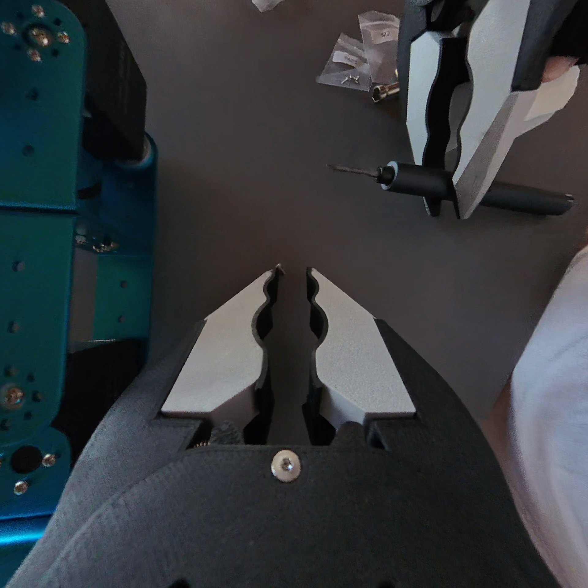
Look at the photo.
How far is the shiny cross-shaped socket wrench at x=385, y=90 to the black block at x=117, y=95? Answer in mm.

183 millimeters.

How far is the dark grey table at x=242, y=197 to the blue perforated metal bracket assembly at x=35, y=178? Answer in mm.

106 millimeters.

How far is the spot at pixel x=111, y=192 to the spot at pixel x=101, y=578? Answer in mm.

141 millimeters.

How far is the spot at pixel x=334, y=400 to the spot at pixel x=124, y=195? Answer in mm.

137 millimeters.

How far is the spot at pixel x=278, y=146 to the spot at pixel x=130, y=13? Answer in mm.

148 millimeters.

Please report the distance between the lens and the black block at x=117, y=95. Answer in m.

0.097 meters.

